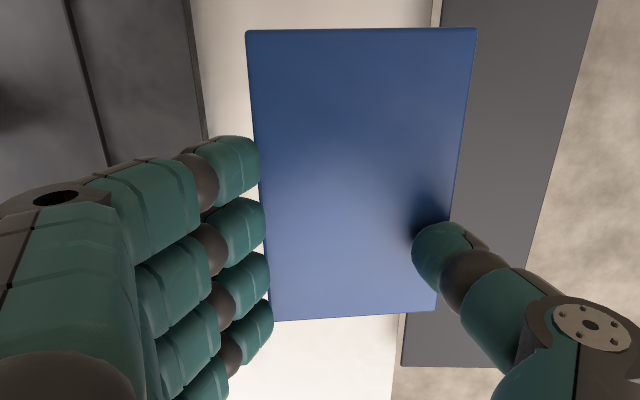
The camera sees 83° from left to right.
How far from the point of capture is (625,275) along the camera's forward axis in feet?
4.201

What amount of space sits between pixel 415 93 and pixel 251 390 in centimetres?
45.8

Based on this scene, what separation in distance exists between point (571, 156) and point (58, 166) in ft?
4.173

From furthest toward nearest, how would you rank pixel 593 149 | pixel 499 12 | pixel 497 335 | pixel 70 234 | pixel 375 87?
pixel 593 149
pixel 499 12
pixel 375 87
pixel 497 335
pixel 70 234

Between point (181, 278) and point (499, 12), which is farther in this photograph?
point (499, 12)

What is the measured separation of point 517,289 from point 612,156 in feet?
4.238

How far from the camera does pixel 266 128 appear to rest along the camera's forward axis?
14.9cm

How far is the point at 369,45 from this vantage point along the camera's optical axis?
0.456 ft

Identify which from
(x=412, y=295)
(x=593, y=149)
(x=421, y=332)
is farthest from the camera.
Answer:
(x=593, y=149)

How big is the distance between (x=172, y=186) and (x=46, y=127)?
274mm

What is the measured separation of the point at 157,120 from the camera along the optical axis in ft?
1.006

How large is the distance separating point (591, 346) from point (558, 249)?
54.15 inches

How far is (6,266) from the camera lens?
6.2 cm

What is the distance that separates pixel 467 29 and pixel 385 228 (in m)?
0.089

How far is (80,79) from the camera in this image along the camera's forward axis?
0.944 ft

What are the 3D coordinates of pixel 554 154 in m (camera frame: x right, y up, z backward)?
(0.197, 0.038, -0.306)

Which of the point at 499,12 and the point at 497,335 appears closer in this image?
the point at 497,335

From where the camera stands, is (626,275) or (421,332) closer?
(421,332)

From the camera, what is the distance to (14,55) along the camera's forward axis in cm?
28.1

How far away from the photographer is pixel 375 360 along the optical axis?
448mm

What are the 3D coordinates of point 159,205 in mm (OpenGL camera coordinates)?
(-47, -2, -106)

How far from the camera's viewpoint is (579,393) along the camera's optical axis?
0.271ft

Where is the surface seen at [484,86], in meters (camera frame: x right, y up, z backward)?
(0.128, 0.089, -0.284)
